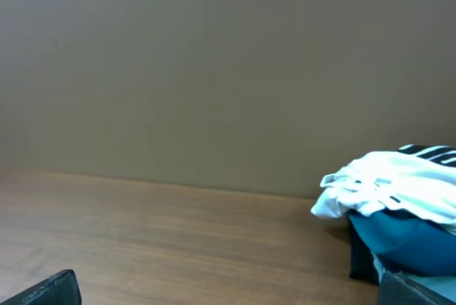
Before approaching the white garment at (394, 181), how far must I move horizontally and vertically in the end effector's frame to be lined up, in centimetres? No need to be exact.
Right 20 cm, then down 11 cm.
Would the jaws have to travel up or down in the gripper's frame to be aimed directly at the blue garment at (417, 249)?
Down.
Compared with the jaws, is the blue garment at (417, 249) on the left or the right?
Right.
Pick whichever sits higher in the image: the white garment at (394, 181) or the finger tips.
The white garment at (394, 181).
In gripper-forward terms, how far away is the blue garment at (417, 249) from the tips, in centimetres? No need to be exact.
~19 cm.
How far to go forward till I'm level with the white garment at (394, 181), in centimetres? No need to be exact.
~29 cm.
